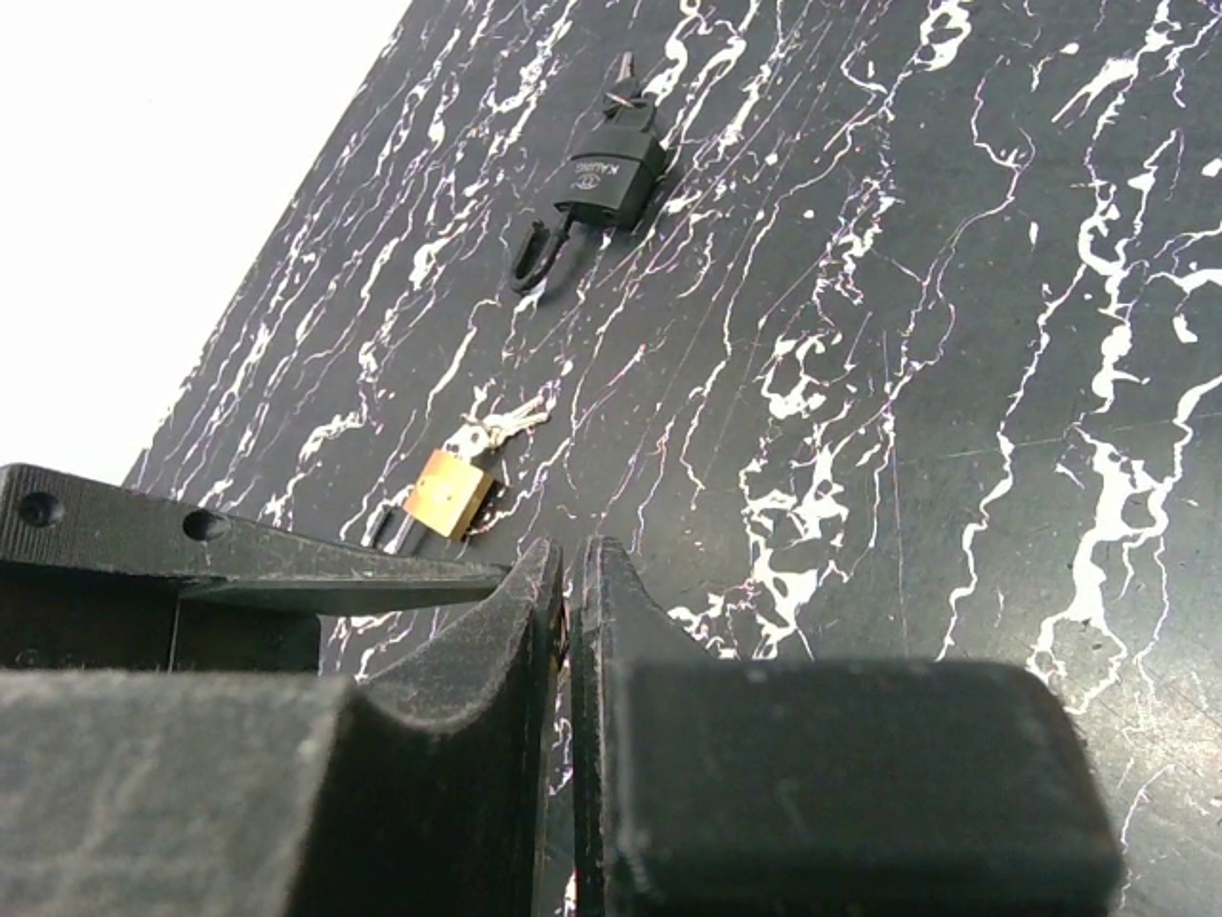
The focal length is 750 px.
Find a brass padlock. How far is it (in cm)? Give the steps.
Location: (451, 488)
Edge pixels: (430, 528), (465, 463)
Span in pixels = √((465 − 430)² + (528 − 463)²) = 74 px
True span ≈ 3.9 cm
Depth = focal length × true span ÷ span in pixels = 750 × 3.9 ÷ 74 = 39.5 cm
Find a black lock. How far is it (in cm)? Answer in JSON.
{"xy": [608, 180], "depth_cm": 41.7}
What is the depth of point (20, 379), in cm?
60.9
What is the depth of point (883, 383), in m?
0.308
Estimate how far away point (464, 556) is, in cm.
39.7
